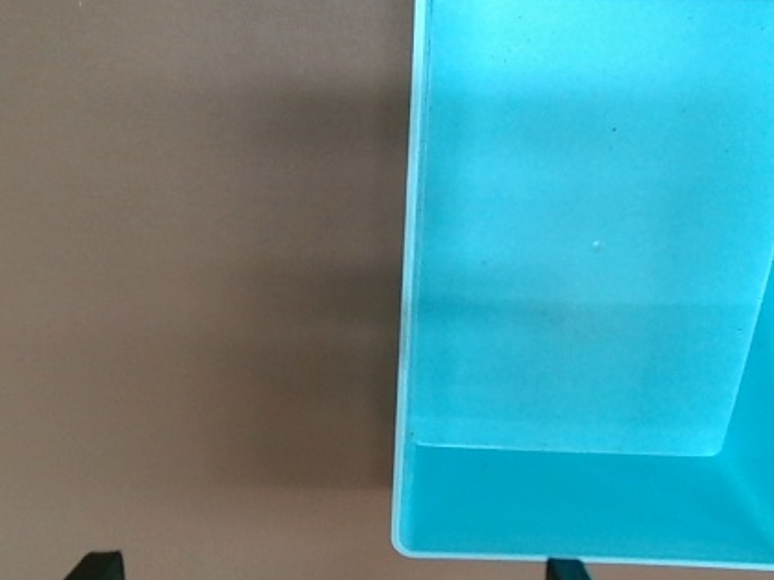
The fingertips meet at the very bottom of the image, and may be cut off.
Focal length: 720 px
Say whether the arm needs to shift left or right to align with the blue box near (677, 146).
right
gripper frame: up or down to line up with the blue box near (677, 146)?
up
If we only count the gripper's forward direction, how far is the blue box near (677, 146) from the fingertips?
26.5 centimetres
